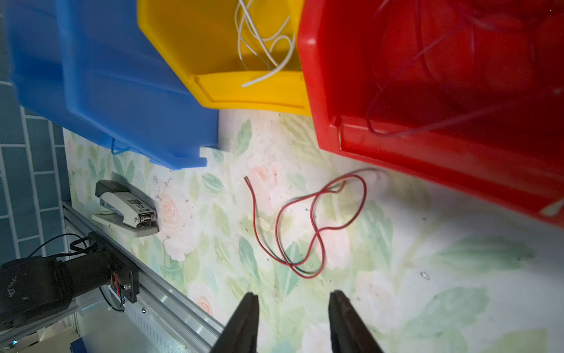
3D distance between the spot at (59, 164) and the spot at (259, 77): 699 mm
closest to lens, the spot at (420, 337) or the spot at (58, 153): the spot at (420, 337)
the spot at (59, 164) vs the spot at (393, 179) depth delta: 412 mm
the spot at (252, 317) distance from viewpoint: 78 mm
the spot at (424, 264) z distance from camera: 130 mm
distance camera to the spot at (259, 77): 126 mm
